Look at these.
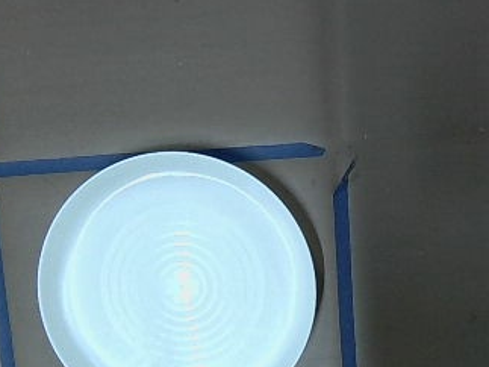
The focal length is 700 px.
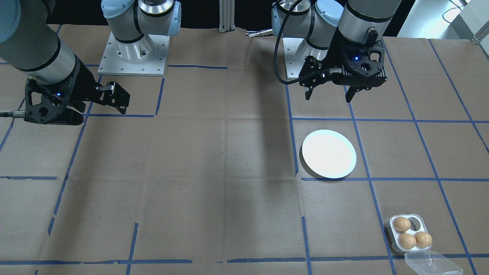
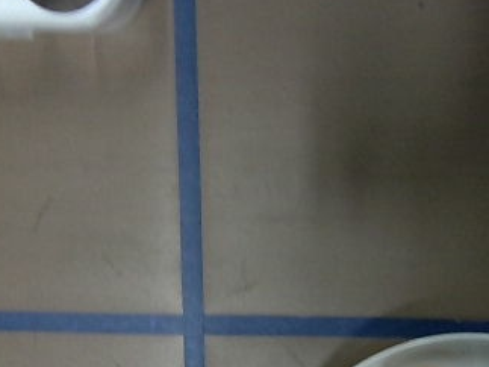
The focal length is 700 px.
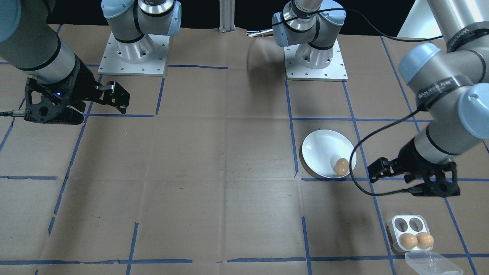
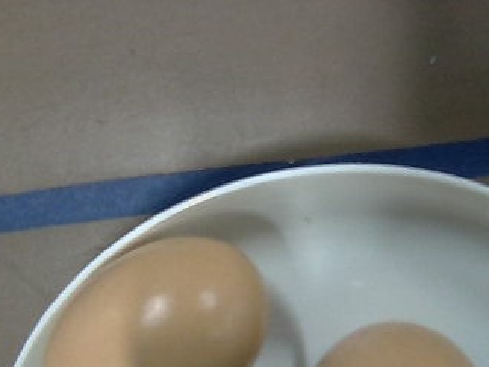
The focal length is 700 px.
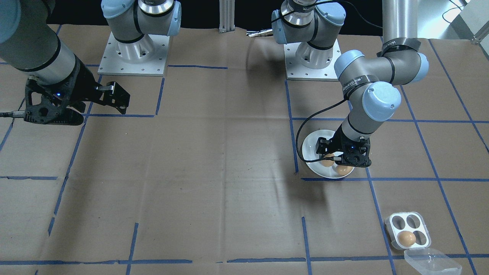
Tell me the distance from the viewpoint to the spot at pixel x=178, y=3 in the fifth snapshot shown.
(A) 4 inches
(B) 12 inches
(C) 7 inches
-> C
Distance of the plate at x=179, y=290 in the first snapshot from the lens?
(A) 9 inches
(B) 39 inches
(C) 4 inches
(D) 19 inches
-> D
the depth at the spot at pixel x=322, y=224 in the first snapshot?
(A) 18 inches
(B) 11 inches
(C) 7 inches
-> A
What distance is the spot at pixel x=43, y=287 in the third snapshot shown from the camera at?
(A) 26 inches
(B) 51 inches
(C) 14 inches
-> C
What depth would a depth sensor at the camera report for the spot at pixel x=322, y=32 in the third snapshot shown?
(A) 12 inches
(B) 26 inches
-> A
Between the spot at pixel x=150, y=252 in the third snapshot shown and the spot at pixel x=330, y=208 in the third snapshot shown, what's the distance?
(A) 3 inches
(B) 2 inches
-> A
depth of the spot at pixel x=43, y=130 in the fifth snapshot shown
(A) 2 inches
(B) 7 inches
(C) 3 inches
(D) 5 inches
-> B
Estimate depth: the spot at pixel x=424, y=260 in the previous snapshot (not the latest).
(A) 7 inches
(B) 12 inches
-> A
